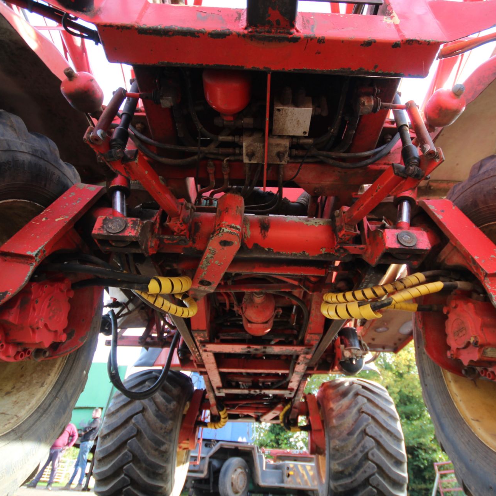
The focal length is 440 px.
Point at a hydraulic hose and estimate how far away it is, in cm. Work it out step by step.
Pixel: (375, 290)
Opposite edges: (324, 300), (426, 278)
Span in the image = sqrt((426 - 324)^2 + (300 - 278)^2) = 104 px
Real span ≈ 32.2 cm
Distance from the camera = focal length * real span / span in the image = 440 * 32.2 / 104 = 136.2 cm
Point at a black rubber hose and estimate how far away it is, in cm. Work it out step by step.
Pixel: (94, 272)
Opposite edges: (42, 265), (150, 278)
Span in the image = sqrt((150 - 42)^2 + (278 - 265)^2) = 109 px
Real span ≈ 32.3 cm
Distance from the camera = focal length * real span / span in the image = 440 * 32.3 / 109 = 130.4 cm
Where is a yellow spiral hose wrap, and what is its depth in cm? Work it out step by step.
Pixel: (391, 300)
Opposite edges: (324, 316), (441, 288)
Span in the image = sqrt((441 - 324)^2 + (316 - 288)^2) = 120 px
Real span ≈ 37.5 cm
Distance from the camera = focal length * real span / span in the image = 440 * 37.5 / 120 = 137.5 cm
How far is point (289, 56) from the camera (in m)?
0.982
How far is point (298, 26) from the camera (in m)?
0.967
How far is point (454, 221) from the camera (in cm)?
134.1
